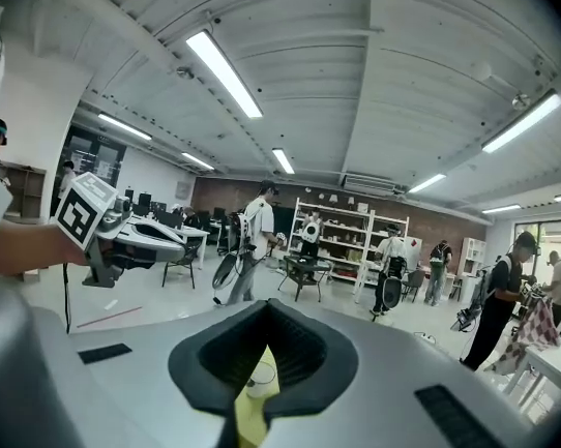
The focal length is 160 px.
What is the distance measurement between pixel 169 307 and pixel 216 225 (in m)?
3.69

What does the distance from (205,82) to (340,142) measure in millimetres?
2421

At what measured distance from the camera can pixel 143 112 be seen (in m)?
2.01

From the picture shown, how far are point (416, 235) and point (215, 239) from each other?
21.086ft

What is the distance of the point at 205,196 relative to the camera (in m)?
4.94

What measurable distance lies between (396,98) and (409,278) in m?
3.47

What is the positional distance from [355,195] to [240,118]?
12.030 ft

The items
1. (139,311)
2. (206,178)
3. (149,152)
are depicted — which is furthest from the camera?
(206,178)

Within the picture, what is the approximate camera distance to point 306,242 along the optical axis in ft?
11.42

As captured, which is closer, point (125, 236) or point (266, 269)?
point (125, 236)

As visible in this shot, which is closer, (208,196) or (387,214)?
(387,214)

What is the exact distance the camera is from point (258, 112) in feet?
5.47

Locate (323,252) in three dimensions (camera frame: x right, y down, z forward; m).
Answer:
(1.147, 0.772, 4.079)

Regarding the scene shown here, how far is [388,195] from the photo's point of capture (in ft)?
13.13

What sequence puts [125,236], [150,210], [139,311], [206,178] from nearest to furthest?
[125,236], [139,311], [150,210], [206,178]

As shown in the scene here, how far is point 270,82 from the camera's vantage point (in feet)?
4.98

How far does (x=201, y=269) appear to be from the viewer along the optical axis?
2867mm

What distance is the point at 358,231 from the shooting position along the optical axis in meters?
3.88

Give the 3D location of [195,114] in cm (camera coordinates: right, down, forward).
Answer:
(-153.1, -200.5, 225.3)

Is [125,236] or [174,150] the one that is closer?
[125,236]

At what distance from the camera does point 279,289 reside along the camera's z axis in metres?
2.87

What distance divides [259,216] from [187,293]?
1532mm

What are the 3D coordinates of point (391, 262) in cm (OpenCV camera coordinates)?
(171.3, 58.9, 211.2)
